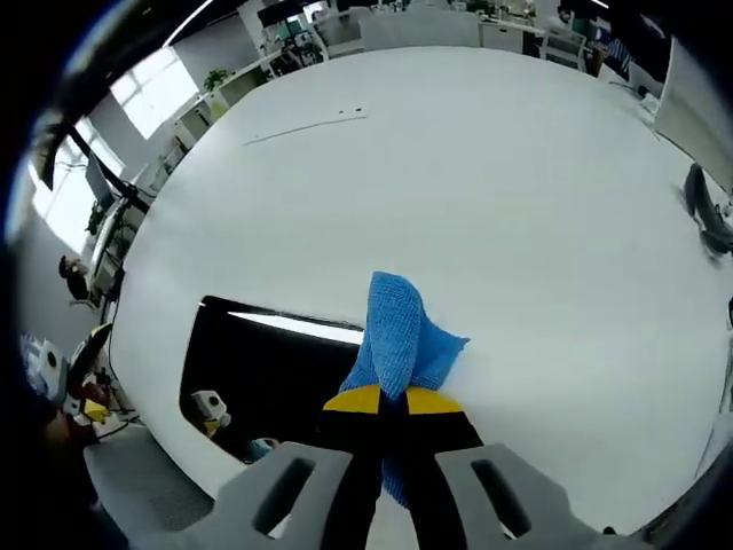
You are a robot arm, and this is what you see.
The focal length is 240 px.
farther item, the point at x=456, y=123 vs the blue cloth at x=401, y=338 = the point at x=456, y=123
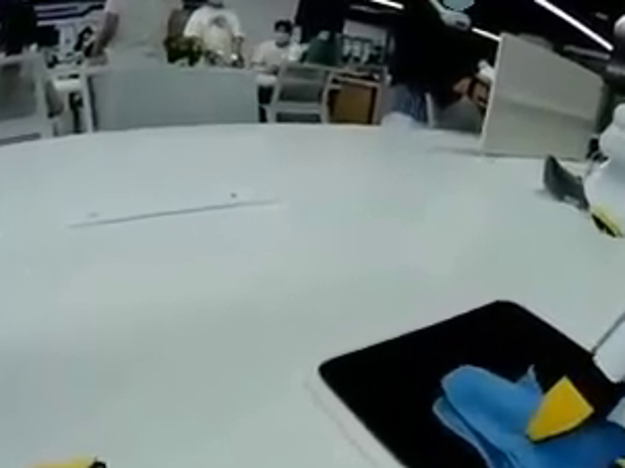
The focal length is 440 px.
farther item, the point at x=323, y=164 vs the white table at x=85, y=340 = the point at x=323, y=164
